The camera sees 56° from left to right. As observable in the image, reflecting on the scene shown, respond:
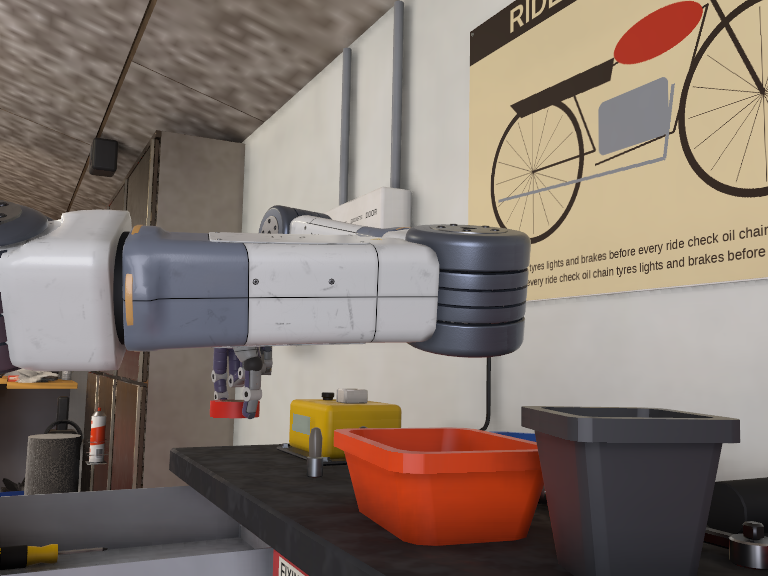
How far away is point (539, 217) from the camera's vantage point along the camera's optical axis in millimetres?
1237

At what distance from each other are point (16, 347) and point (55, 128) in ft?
11.10

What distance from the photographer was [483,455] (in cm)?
61.5

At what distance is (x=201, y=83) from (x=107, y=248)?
224.5 cm

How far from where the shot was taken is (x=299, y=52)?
2149 millimetres

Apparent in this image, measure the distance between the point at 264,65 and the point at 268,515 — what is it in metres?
1.81

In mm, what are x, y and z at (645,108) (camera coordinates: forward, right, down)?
(1040, 373, -256)

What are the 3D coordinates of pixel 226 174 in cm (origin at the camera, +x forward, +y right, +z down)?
(289.5, -62.6, -45.1)

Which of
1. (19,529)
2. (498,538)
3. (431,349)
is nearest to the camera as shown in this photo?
(431,349)

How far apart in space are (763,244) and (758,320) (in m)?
0.09

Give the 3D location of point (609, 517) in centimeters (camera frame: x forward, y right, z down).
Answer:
(50.3, 15.6, 15.8)

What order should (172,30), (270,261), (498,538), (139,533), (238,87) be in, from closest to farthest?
(270,261) → (498,538) → (139,533) → (172,30) → (238,87)

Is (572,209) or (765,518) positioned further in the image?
(572,209)

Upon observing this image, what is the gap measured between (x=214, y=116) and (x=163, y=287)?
2469 mm

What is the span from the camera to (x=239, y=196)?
291.2 cm

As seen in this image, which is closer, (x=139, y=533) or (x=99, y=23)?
(x=139, y=533)

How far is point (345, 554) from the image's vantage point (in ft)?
1.94

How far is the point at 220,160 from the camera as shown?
9.475 ft

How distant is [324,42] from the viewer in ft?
6.75

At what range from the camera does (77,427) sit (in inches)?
186.98

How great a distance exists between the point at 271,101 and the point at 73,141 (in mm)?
1558

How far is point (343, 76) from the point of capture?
1.98 meters

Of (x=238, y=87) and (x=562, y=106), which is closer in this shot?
(x=562, y=106)
